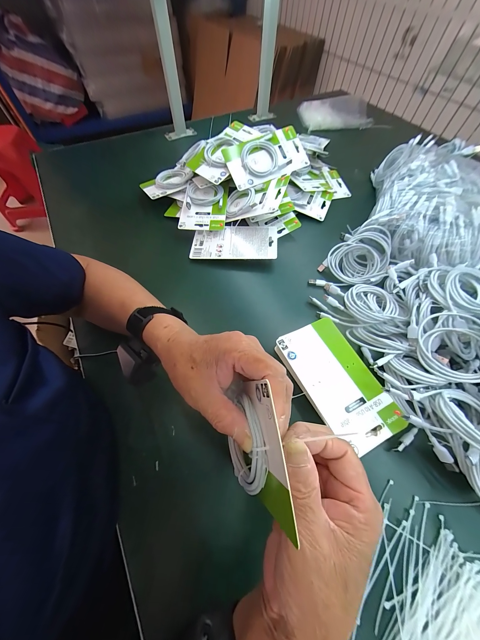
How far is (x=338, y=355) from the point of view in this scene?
35.5 cm

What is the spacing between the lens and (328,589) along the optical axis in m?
0.143

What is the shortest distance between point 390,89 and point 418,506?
153.6cm

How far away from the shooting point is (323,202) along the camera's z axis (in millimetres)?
549

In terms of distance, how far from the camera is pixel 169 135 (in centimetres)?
73.8

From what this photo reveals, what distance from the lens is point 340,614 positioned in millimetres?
142

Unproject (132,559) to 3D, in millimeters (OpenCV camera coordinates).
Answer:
(-116, 257, 253)

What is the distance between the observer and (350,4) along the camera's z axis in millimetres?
861

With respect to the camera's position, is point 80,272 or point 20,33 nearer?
point 80,272

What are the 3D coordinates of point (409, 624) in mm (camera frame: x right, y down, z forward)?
(166, 297, 231)

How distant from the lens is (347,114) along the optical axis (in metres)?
0.723

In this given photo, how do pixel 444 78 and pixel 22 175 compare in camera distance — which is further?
pixel 22 175

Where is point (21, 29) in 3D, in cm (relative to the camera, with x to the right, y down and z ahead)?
(-129.1, -172.0, 130.1)

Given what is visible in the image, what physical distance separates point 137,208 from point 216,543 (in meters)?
0.687

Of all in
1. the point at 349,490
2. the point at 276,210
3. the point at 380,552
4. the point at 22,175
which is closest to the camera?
the point at 349,490

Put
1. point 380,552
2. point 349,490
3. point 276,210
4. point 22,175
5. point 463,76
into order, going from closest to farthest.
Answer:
1. point 349,490
2. point 380,552
3. point 276,210
4. point 463,76
5. point 22,175

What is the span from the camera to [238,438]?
182 millimetres

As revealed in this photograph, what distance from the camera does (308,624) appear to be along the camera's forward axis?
143 millimetres

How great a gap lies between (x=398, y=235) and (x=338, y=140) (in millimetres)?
572

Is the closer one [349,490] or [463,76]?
[349,490]

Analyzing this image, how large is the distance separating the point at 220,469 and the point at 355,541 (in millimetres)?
193

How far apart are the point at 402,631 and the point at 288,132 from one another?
0.770 metres

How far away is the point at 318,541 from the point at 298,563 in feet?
0.061
